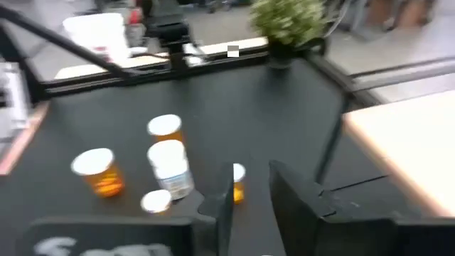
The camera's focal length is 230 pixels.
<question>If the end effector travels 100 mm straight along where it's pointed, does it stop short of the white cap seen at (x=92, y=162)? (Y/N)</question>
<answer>Y.</answer>
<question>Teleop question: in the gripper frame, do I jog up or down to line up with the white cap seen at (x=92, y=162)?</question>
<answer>It's down in the gripper's frame.</answer>
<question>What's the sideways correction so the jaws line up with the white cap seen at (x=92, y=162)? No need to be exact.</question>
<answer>Maybe 205 mm to the left.</answer>
